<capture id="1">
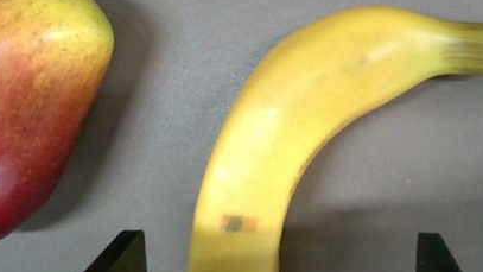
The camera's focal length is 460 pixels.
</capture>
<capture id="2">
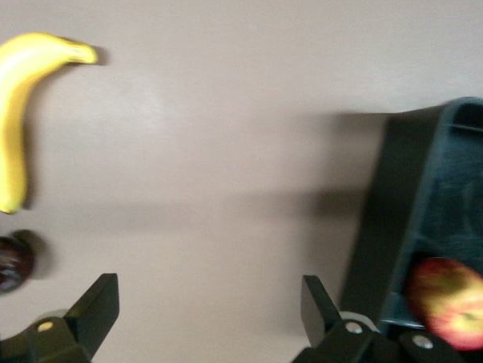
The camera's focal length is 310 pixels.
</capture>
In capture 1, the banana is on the right.
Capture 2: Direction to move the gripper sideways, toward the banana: left.
